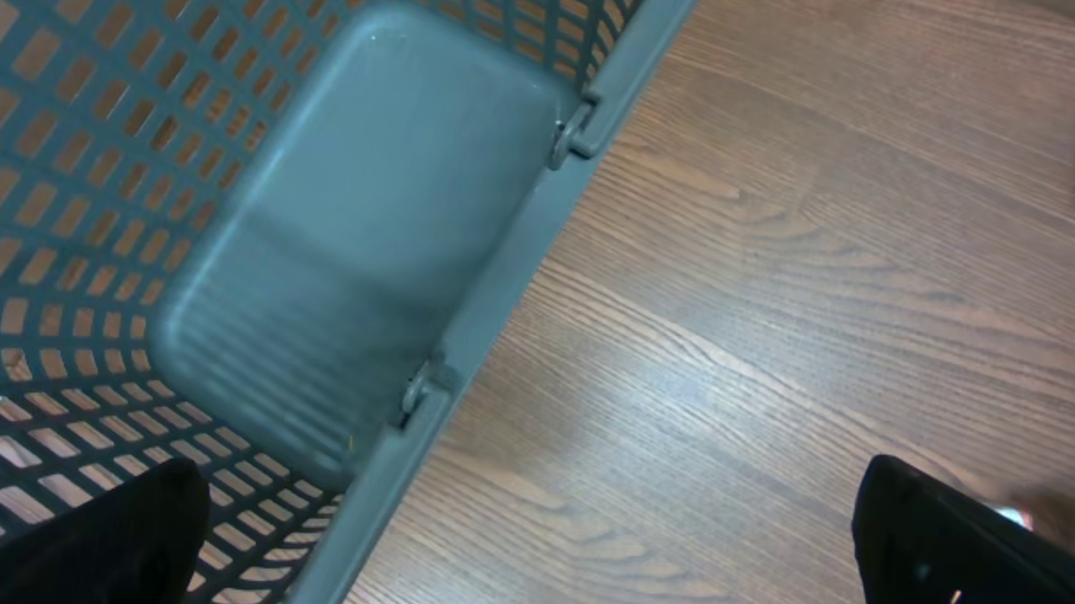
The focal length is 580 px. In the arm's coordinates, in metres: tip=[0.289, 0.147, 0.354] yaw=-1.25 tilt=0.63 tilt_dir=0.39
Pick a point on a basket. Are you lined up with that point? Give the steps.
Basket: at (272, 151)
Where the gripper would land, going straight down: (535, 410)
Gap right in the picture ≈ -0.215 m
Gap up in the picture ≈ 0.206 m
Picture right, in the arm's axes = (cos(yaw), sin(yaw)) = (cos(-1.25), sin(-1.25)) = (0.315, -0.949)
Picture up, in the arm's axes = (-sin(yaw), cos(yaw)) = (0.949, 0.315)
Move = gap right * picture right + gap up * picture up = -0.215 * (0.315, -0.949) + 0.206 * (0.949, 0.315) = (0.128, 0.269) m
New position = tip + move = (0.289, 0.147) + (0.128, 0.269) = (0.417, 0.416) m
Distance to move = sqrt(0.128^2 + 0.269^2) = 0.298 m
Lined up (within 0.02 m)? 0.298 >= 0.02, so no
